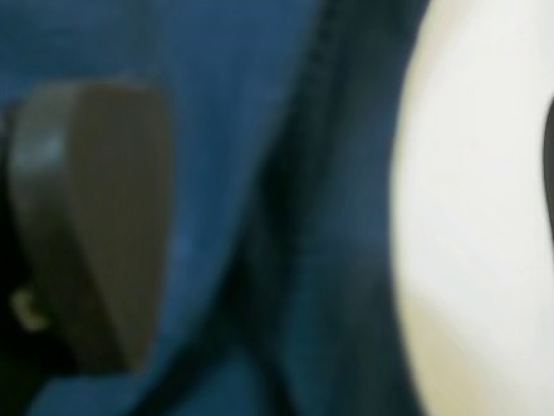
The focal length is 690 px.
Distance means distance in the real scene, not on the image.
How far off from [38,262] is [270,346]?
9.0 cm

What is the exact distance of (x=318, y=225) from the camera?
16.0 centimetres

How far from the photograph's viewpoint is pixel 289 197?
0.518 ft

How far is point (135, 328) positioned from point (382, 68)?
98mm

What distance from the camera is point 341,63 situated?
0.156 m

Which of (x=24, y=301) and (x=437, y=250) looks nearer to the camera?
(x=24, y=301)

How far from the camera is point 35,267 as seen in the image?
0.078 metres

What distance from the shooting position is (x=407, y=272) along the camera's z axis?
0.165m

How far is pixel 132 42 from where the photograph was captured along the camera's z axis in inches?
6.20

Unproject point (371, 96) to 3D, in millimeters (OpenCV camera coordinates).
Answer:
(23, -27, 162)

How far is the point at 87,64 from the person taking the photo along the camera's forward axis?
0.157 meters

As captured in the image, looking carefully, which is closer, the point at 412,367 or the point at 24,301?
the point at 24,301

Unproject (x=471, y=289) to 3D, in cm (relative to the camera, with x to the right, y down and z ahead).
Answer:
(4.8, 2.0, 16.6)

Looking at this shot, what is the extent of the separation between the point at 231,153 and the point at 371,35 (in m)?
0.043

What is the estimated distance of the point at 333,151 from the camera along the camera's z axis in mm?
160

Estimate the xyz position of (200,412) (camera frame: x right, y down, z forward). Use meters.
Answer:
(-0.016, 0.046, 0.158)

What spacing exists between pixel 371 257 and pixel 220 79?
0.054m

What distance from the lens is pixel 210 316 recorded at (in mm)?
155

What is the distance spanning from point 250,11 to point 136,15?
0.026 m
